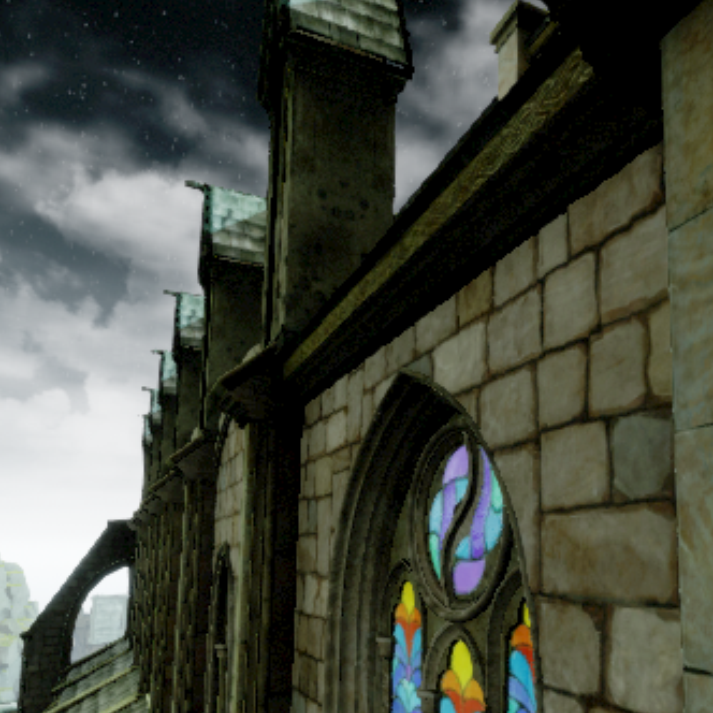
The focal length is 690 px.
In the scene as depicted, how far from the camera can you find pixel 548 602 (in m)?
2.69

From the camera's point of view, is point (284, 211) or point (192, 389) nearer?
point (284, 211)

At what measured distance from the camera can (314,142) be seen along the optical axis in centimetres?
756

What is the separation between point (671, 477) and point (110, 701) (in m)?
26.1

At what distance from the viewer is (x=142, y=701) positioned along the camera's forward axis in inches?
827

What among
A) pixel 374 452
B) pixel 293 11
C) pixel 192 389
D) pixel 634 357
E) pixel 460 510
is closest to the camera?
pixel 634 357

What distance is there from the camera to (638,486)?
2.28 meters

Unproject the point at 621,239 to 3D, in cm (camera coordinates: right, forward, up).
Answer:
(102, 261, 44)

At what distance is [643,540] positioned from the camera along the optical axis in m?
2.22

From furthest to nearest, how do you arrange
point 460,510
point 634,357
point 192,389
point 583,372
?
point 192,389, point 460,510, point 583,372, point 634,357

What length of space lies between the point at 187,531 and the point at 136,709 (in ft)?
37.9

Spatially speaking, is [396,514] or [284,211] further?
[284,211]

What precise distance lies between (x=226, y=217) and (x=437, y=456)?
32.6 feet

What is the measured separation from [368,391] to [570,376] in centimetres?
263

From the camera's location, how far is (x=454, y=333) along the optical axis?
3.97 meters

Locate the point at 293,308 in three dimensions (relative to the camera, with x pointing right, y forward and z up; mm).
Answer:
(-572, 7010, 421)

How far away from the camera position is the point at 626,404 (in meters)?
2.43

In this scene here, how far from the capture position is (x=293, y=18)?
781 centimetres

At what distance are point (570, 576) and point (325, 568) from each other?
11.6 ft

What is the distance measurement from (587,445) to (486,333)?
3.60ft

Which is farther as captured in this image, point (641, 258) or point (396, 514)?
point (396, 514)

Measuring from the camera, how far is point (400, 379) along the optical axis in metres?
4.67

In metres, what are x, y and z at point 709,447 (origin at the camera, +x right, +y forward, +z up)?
(0.78, 1.41, -0.20)
